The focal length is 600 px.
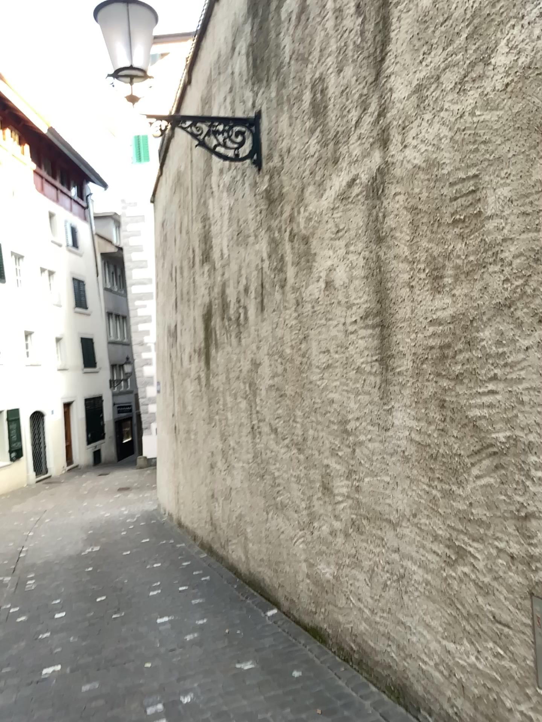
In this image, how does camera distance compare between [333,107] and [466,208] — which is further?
[333,107]

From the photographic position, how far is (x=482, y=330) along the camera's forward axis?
2.04m

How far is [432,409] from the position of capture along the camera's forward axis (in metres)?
2.37

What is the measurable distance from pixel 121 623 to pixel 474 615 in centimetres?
337

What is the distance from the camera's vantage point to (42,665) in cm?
402

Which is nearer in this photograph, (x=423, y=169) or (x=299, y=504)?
(x=423, y=169)

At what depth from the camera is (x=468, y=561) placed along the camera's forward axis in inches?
85.4

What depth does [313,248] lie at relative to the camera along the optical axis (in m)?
3.54

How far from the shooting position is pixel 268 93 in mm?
4438

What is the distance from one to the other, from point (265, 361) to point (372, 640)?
2246mm

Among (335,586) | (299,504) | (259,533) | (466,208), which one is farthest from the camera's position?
(259,533)

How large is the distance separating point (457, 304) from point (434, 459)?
24.8 inches

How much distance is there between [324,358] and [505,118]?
70.1 inches

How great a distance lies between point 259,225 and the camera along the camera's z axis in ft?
15.4

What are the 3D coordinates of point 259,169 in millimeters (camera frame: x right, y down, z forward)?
(-78, -1431, 4672)

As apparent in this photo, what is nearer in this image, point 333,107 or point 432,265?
point 432,265

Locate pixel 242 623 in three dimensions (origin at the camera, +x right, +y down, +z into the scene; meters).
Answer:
(-0.20, 1.96, 4.35)

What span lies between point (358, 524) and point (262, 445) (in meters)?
1.82

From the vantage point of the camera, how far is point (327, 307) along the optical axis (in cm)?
336

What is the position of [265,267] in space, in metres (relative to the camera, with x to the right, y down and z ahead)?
(-0.03, -0.65, 4.56)

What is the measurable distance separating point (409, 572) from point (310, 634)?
1696 millimetres

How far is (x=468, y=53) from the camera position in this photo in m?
2.08

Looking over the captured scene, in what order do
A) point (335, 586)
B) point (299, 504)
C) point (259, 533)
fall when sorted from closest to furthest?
point (335, 586) < point (299, 504) < point (259, 533)
